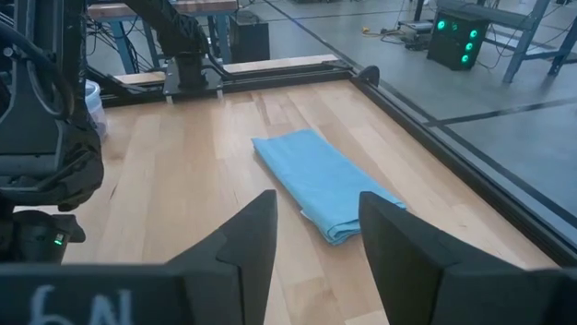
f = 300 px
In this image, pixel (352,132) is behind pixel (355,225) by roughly 195 mm.
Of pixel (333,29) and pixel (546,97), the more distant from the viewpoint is pixel (333,29).
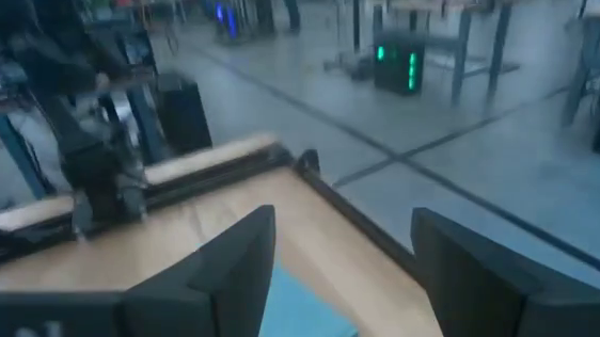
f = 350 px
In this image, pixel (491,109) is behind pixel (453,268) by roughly 2747 mm.
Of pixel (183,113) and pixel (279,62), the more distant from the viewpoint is pixel (279,62).
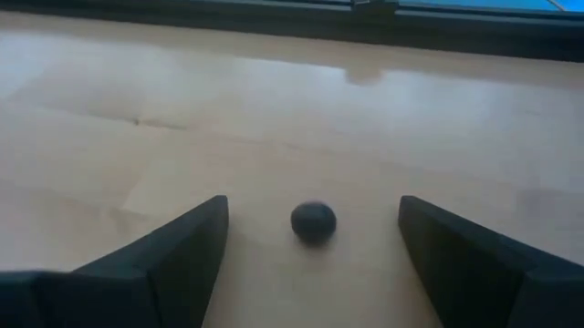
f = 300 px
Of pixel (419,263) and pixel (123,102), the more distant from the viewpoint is pixel (123,102).
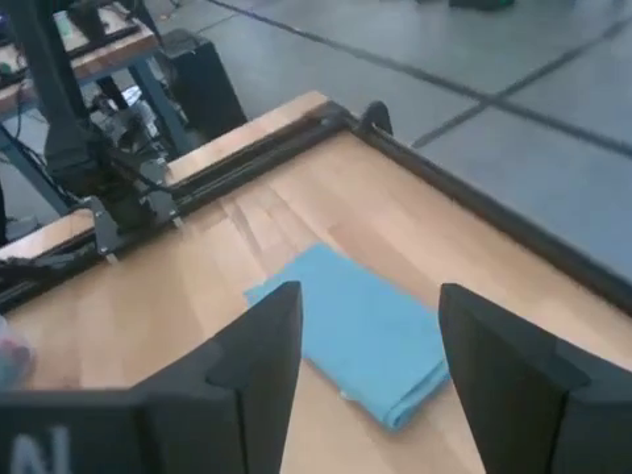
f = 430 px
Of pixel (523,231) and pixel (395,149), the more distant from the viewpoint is pixel (395,149).
